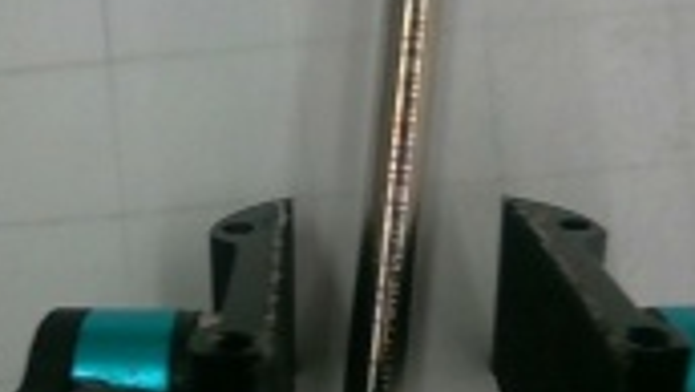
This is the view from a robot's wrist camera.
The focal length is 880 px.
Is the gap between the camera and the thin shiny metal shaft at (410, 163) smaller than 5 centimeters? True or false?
False

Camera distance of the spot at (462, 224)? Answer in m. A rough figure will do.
0.11 meters

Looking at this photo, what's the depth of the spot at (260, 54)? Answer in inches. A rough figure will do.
4 inches

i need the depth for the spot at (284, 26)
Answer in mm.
111 millimeters

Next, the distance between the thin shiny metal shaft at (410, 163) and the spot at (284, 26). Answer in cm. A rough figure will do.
2 centimeters

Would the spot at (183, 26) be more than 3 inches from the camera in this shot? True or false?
True

